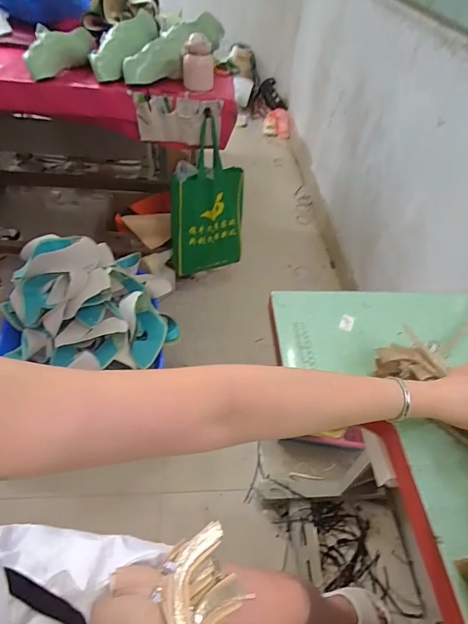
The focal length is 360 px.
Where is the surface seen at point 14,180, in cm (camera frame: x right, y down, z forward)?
(-114.7, -67.8, 198.3)

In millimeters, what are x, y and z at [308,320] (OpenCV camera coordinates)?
(118, 17, 563)

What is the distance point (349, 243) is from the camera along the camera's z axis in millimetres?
1733

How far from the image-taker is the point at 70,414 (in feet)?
0.798

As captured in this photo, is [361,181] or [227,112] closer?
[227,112]

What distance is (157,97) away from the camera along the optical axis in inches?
47.01

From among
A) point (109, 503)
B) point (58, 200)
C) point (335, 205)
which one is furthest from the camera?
point (58, 200)

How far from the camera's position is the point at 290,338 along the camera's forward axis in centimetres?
54.5

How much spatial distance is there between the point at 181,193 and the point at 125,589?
1.244 metres

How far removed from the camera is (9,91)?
1238 millimetres

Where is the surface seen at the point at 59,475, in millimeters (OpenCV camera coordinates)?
(-510, 485, 1031)

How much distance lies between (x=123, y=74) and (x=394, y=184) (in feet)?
3.357

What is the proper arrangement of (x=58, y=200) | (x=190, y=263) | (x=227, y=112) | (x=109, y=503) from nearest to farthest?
(x=109, y=503)
(x=227, y=112)
(x=190, y=263)
(x=58, y=200)

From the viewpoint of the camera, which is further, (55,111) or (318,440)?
(55,111)

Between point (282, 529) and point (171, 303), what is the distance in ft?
3.348

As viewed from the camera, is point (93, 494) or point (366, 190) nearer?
point (93, 494)

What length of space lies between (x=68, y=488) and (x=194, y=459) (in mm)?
376

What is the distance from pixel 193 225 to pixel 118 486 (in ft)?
3.153

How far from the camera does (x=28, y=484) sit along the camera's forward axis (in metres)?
1.020

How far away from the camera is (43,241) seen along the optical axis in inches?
45.57

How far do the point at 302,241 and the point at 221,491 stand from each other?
1.400 metres

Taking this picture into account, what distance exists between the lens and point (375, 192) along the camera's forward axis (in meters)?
1.530

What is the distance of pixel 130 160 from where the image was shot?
2.216 metres
